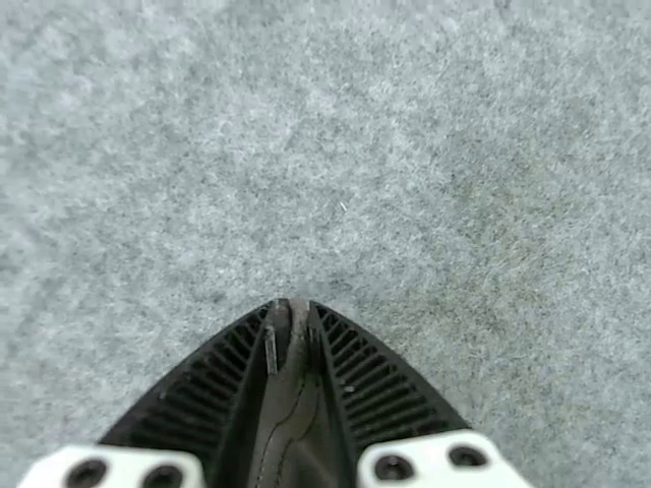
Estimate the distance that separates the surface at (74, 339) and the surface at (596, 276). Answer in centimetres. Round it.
Just about 17 centimetres.
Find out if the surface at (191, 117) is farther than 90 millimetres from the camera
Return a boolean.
true
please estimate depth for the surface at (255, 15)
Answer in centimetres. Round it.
Depth: 13 centimetres.
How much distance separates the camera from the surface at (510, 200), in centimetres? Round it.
Somewhere near 15 centimetres.
